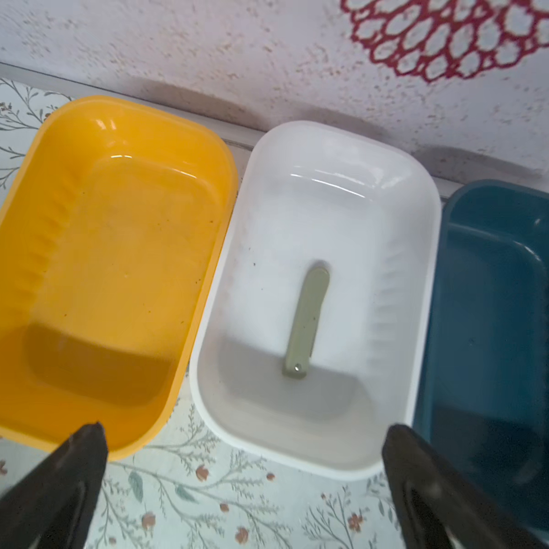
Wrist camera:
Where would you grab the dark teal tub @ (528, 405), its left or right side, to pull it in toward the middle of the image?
Left.
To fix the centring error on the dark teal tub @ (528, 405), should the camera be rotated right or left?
Right.
